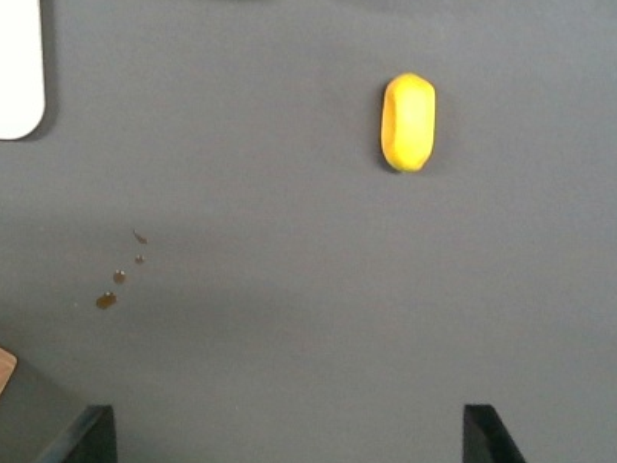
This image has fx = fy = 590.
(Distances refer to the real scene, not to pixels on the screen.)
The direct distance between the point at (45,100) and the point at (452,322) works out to 43.2 cm.
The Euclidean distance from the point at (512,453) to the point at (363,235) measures 44.5 cm.
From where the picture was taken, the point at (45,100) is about 52.5 cm away.
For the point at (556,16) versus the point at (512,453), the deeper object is the point at (556,16).
